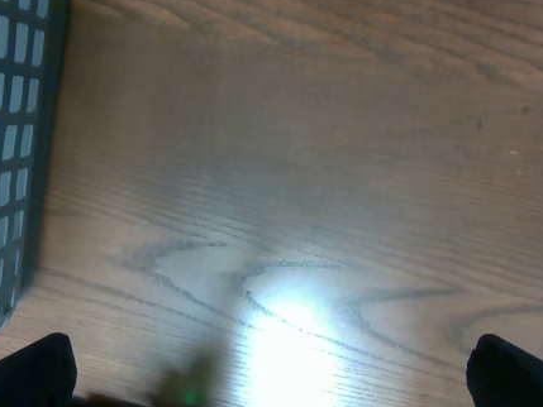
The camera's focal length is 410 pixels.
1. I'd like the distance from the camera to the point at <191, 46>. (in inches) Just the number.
14
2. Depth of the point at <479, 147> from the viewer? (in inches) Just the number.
14
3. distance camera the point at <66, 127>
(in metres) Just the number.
0.38
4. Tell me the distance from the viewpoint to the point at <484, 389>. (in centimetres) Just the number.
9
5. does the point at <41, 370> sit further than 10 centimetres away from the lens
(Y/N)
N
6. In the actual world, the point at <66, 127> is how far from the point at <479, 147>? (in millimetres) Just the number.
368
